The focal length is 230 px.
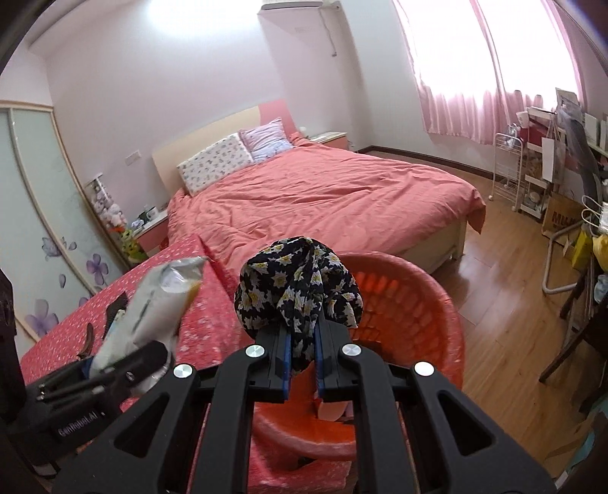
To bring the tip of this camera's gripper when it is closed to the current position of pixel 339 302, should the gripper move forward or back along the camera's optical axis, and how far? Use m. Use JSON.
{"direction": "back", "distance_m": 0.020}

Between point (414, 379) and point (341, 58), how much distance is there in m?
3.26

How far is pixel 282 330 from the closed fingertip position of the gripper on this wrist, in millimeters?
40

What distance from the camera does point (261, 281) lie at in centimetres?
10.0

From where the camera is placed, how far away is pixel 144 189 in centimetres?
191.9

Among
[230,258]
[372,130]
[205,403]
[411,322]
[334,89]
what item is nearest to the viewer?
[205,403]

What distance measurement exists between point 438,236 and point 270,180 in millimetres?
1127

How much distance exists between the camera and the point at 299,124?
2.41m

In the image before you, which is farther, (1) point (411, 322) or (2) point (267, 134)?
(2) point (267, 134)

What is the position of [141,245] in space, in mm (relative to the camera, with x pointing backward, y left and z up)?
(-1806, 1506, 23)

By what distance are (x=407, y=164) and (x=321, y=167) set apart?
0.56m

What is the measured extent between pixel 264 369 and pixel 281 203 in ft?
3.85

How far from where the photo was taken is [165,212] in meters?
1.91

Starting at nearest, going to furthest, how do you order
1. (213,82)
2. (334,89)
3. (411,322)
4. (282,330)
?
1. (282,330)
2. (411,322)
3. (213,82)
4. (334,89)

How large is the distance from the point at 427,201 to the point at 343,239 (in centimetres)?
39.0

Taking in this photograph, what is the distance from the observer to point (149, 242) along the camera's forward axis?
1830 millimetres

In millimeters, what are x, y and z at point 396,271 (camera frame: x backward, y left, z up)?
(-298, -123, -32)

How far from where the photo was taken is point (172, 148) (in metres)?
1.84

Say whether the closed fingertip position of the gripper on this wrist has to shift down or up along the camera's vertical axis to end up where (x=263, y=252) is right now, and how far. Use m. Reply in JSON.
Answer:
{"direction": "up", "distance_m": 0.034}

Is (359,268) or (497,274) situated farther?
(497,274)

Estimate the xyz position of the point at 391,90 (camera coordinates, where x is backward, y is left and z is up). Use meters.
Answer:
(-2.112, -1.000, 1.794)

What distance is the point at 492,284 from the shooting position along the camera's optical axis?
0.89 m

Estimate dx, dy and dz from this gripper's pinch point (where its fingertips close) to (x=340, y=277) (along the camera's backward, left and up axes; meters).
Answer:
(0.015, -0.017, 0.022)

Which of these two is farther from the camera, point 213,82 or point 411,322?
point 213,82

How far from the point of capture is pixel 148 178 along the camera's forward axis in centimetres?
189.2

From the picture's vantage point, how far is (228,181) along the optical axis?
6.070 feet

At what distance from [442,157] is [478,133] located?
0.63 meters
